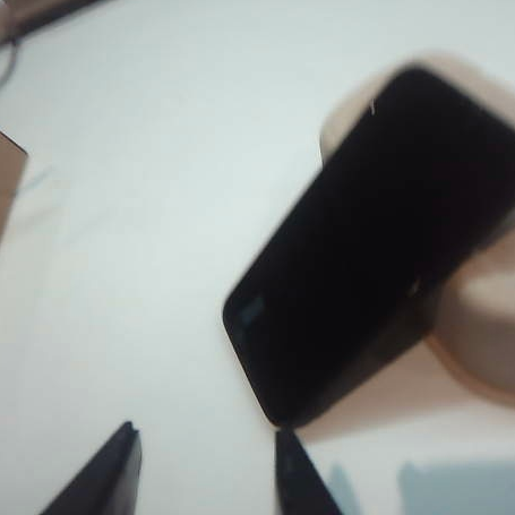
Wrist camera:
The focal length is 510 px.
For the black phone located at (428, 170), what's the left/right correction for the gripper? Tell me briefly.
I'd say 7.0 cm to the right.
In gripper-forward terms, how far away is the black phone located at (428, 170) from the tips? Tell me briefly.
11.8 cm or so.
